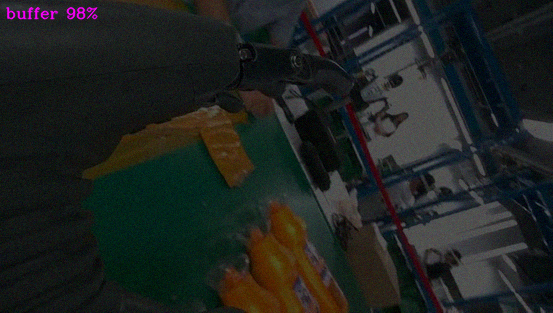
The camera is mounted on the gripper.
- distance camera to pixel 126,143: 14.2 in.
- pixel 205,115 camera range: 21.3 in.
